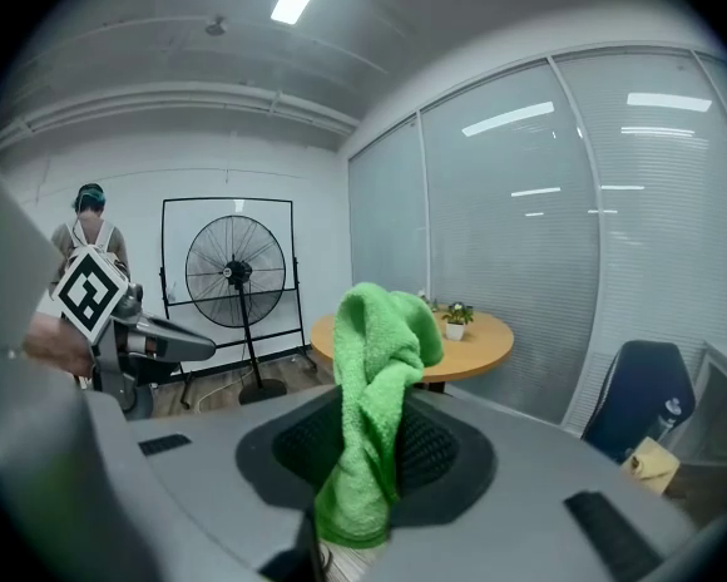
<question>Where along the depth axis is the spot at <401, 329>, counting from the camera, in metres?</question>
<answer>About 0.100 metres.</answer>
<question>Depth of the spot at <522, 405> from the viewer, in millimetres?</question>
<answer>It's roughly 876 millimetres from the lens.</answer>
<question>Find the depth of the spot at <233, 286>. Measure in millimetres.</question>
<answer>It's roughly 1266 millimetres from the lens.</answer>
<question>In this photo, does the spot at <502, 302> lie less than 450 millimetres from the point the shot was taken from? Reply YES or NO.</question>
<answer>NO</answer>
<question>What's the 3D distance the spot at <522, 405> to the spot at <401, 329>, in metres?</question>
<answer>Close to 1.451 metres.</answer>
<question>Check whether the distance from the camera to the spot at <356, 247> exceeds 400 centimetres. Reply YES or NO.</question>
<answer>NO</answer>
